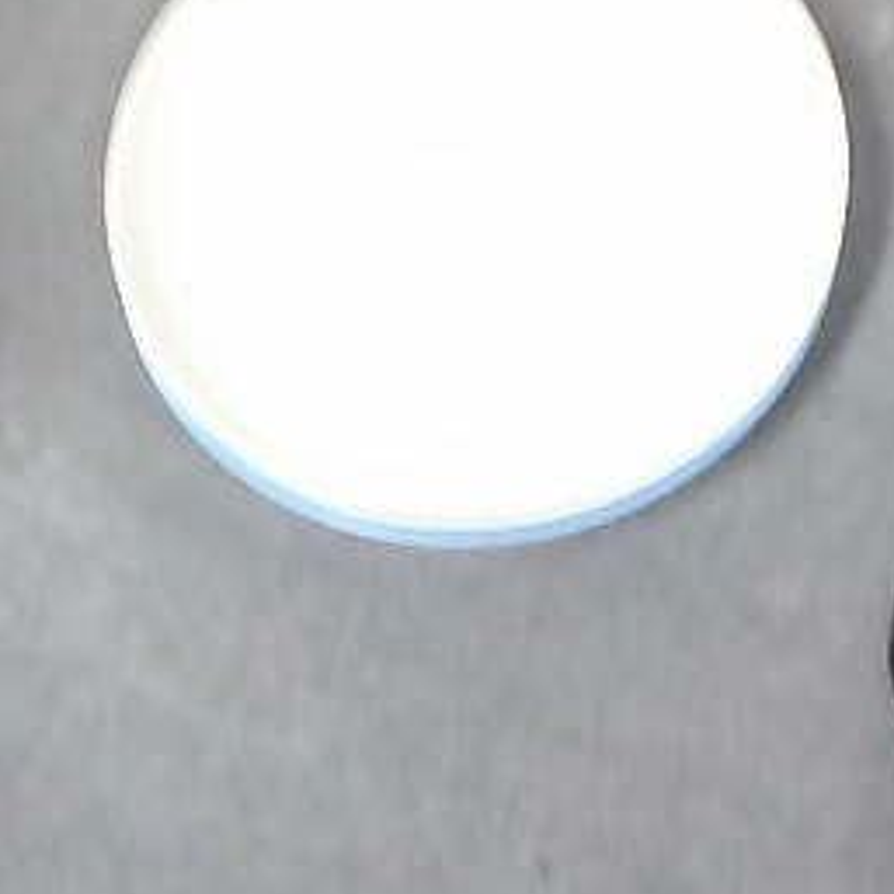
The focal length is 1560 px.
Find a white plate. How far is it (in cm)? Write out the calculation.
Location: (481, 182)
Edges: (102, 193), (850, 193)
Span in pixels = 850 - 102 = 748 px
Physical span ≈ 21.3 cm
Distance = focal length × physical span / span in pixels = 1560 × 21.3 / 748 = 44.4 cm
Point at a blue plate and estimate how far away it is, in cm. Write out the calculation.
Location: (394, 516)
Edges: (102, 211), (849, 175)
Span in pixels = √((849 - 102)² + (211 - 175)²) = 748 px
Physical span ≈ 21.2 cm
Distance = focal length × physical span / span in pixels = 1560 × 21.2 / 748 = 44.2 cm
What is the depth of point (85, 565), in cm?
42.6
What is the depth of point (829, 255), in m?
0.422
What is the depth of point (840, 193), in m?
0.427
